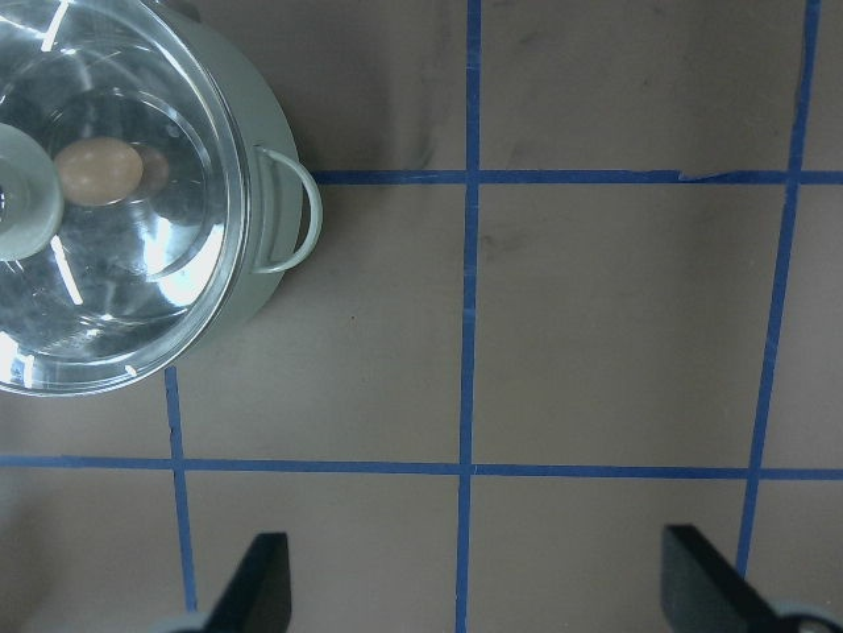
the lid left or right of hand ... Left.
the tan egg at [100, 170] left/right of gripper ... Left.
the tan egg at [100, 170] approach depth from the gripper tips ... 25.1cm.
the lid depth along approach from the fingertips ... 26.1cm.
